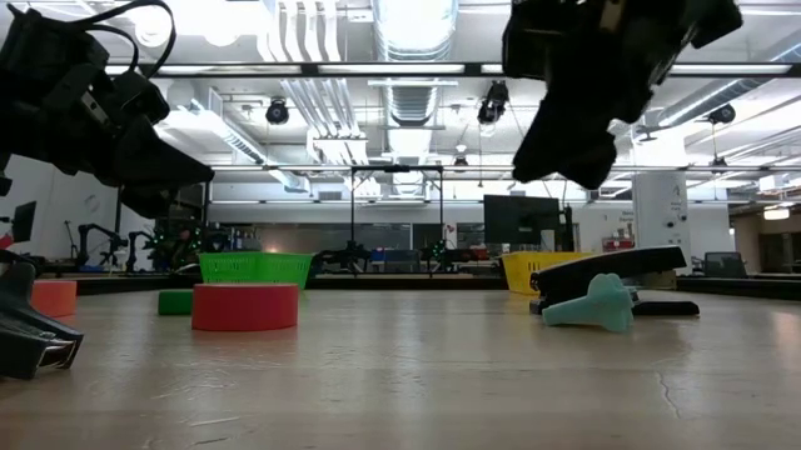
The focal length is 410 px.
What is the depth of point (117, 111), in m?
0.376
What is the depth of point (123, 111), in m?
0.403
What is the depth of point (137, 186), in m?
0.396
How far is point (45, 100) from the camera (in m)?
0.308
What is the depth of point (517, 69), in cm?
32.1
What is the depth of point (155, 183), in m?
0.398
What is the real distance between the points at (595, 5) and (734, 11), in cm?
10.8
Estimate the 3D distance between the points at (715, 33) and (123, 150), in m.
0.498
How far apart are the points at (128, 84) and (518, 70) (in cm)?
37.2
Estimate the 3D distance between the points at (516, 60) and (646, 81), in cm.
9.5
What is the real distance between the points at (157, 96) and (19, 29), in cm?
13.4
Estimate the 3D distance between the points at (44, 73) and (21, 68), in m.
0.017
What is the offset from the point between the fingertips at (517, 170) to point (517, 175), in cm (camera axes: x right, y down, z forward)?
0.1, 0.3, 0.5
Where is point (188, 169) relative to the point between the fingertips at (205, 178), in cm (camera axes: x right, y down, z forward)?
-1.2, -0.7, -0.9
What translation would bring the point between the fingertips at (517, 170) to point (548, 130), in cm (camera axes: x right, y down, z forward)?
1.6, -2.3, -1.0
